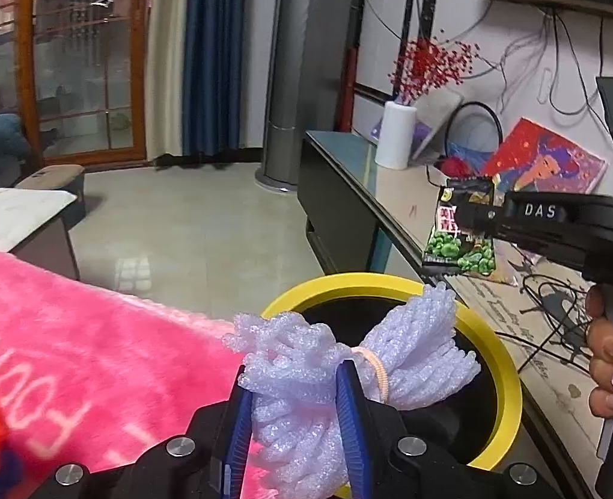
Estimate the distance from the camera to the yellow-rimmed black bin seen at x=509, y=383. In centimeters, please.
31.0 centimetres.
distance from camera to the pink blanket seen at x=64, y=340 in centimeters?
23.7 centimetres.
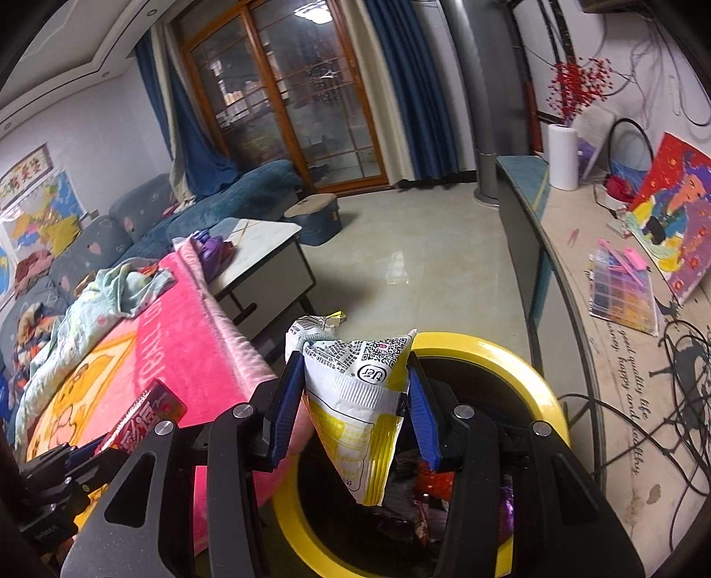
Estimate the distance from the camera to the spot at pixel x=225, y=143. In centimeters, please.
235.2 centimetres.
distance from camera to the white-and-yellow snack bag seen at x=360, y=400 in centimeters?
10.0 centimetres.
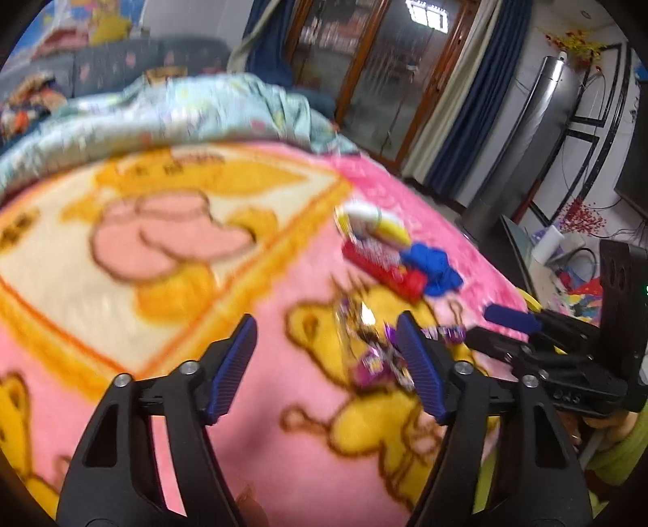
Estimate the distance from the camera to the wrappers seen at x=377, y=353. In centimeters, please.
16.5 centimetres.
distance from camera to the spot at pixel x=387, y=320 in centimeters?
22.0 centimetres.
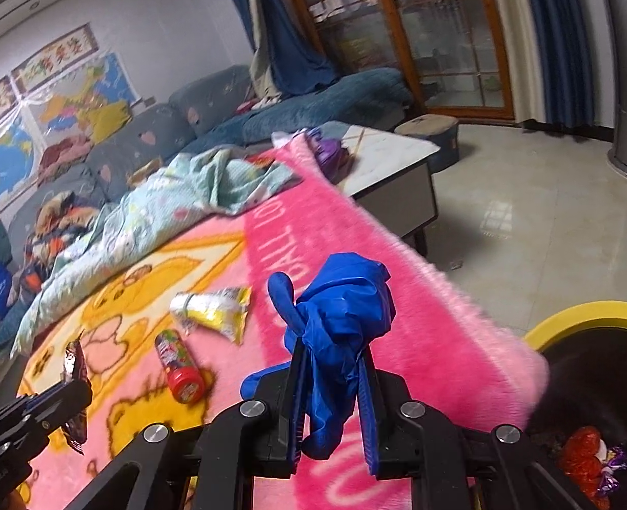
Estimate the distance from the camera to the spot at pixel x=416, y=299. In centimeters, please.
26.1 centimetres.
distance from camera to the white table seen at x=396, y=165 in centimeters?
81.3 centimetres.
